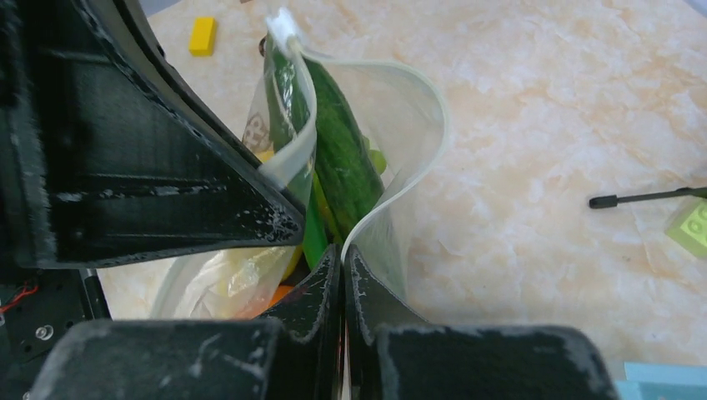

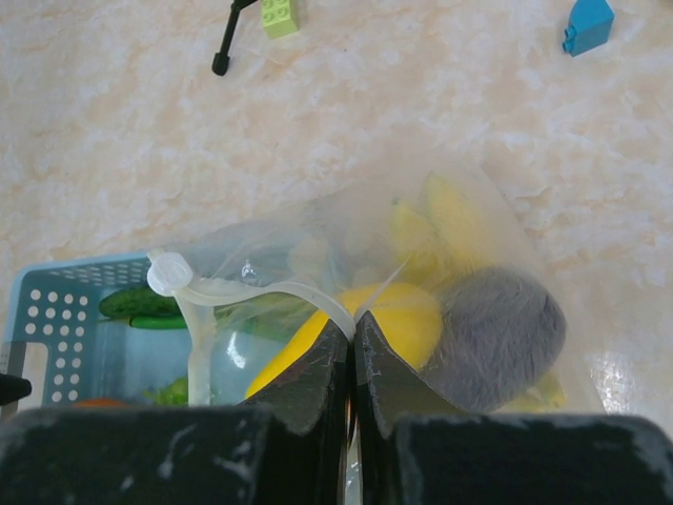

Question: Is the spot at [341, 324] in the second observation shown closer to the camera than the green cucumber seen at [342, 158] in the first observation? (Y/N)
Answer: Y

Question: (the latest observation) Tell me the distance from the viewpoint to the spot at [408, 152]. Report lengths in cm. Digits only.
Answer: 40.1

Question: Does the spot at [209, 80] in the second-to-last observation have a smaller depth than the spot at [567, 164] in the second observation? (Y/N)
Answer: N

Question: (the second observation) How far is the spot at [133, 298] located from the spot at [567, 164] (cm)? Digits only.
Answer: 39.3

